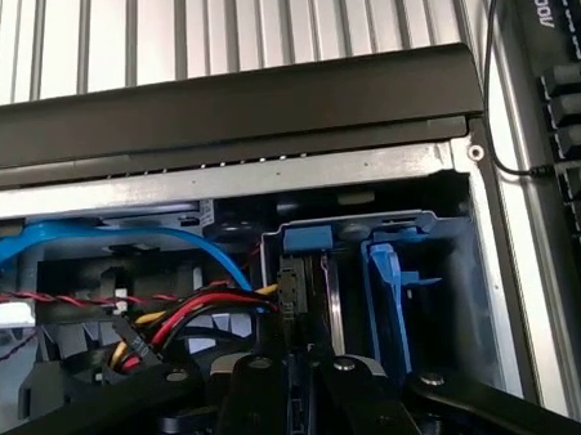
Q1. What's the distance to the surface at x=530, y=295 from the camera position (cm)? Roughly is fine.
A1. 32 cm

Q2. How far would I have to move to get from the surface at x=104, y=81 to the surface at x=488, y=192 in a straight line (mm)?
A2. 317 mm

